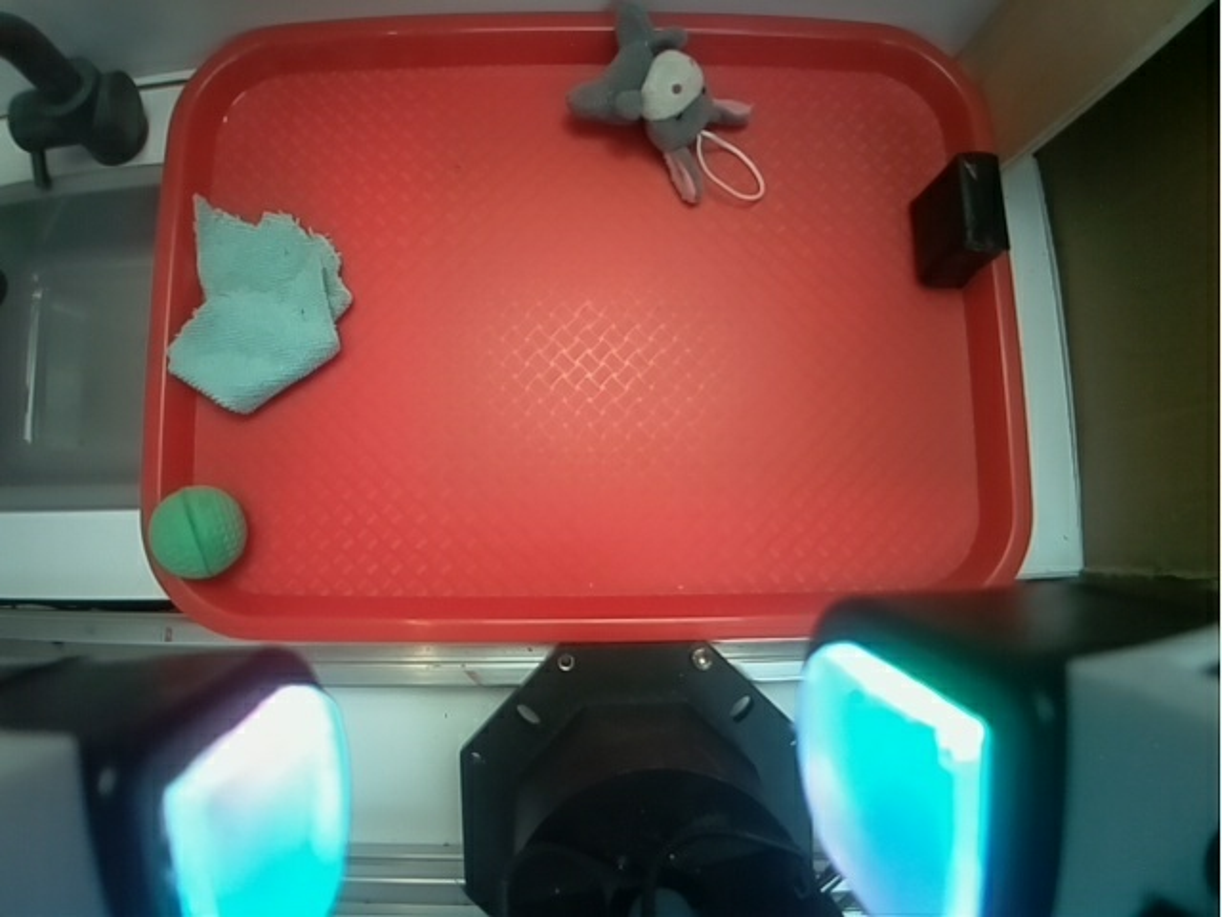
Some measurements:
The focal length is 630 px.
Q: What's the grasp width for the black box? No need to be exact.
A: 4 cm
Q: How far does the counter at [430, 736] lie from the point of view of this shot? No need to be exact.
A: 28 cm
